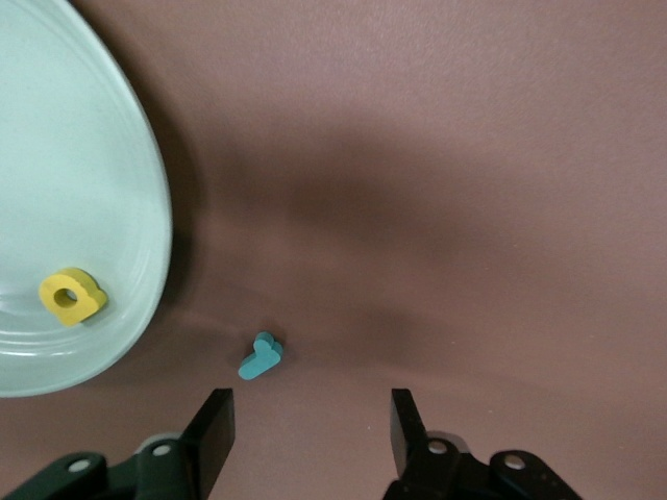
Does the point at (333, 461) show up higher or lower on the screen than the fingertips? In the 2D image, the point at (333, 461) appears lower than the fingertips.
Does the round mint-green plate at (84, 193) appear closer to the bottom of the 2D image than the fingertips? No.
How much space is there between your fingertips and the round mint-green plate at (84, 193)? The gap is 13.5 centimeters.
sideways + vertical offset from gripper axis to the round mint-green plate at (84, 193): Move 10.1 centimeters left and 8.8 centimeters up.
